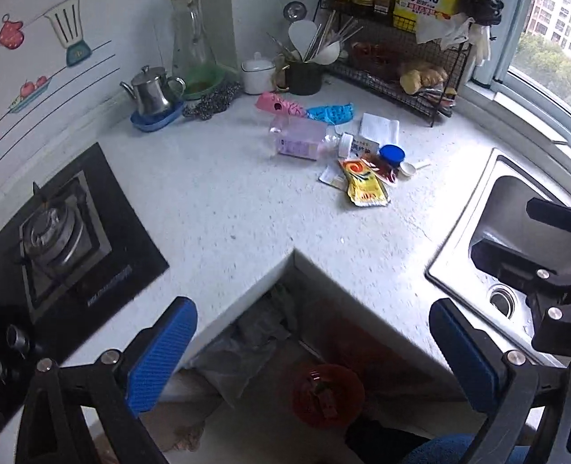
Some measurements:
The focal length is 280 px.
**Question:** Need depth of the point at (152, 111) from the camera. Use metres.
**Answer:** 0.491 metres from the camera.

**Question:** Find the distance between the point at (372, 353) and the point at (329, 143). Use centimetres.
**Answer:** I'd say 42.5 centimetres.

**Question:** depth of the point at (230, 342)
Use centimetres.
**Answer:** Estimated at 65.3 centimetres.

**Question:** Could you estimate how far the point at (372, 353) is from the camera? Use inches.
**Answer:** The depth is 20.2 inches.

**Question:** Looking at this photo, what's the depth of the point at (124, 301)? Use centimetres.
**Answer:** Looks like 30.6 centimetres.

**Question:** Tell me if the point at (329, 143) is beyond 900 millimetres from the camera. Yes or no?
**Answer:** no

